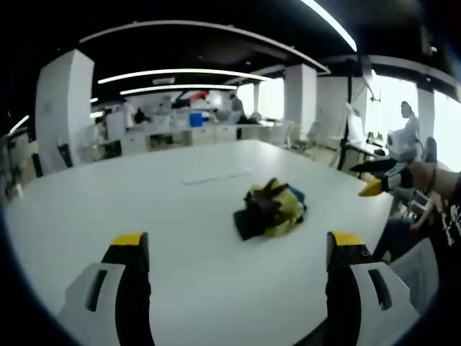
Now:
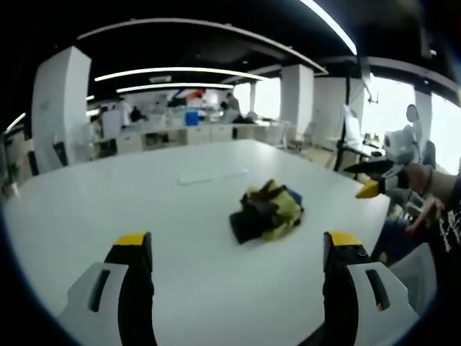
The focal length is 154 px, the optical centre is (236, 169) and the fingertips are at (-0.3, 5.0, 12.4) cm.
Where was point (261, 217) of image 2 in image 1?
[264, 214]
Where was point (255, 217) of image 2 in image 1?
[258, 214]
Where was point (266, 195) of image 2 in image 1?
[269, 193]
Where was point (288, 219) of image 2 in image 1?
[291, 216]
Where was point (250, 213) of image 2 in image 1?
[253, 210]
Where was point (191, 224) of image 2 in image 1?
[195, 222]
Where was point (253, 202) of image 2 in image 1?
[257, 200]
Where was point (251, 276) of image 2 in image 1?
[253, 272]
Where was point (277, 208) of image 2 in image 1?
[280, 206]
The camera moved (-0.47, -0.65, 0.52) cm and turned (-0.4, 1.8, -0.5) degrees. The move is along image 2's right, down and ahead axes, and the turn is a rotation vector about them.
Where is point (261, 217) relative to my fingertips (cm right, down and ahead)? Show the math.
In image 1: (264, 214)
Lens distortion: small
Corrected for the turn = (264, 214) rotated by (0.4, -1.8, 0.5) degrees = (259, 213)
Shift in y = 213 - 217 = -4 px, too small to triangulate
Depth ≈ 31.7 cm
Right of the camera ≈ 5.5 cm
Down from the camera ≈ 10.3 cm
Offset = (right, down, depth) - fingertips = (5.5, 10.3, 31.7) - (-0.3, 5.0, 12.4) = (5.8, 5.3, 19.3) cm
Between the fingers? no
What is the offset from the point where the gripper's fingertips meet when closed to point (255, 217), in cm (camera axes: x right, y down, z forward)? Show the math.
In image 1: (258, 214)
Lens distortion: small
Corrected for the turn = (258, 214) rotated by (0.4, -1.8, 0.5) degrees = (253, 213)
Shift in y = 213 - 217 = -4 px, too small to triangulate
Depth ≈ 32.5 cm
Right of the camera ≈ 4.2 cm
Down from the camera ≈ 10.5 cm
Offset = (right, down, depth) - fingertips = (4.2, 10.5, 32.5) - (-0.3, 5.0, 12.4) = (4.5, 5.5, 20.1) cm
Between the fingers? no
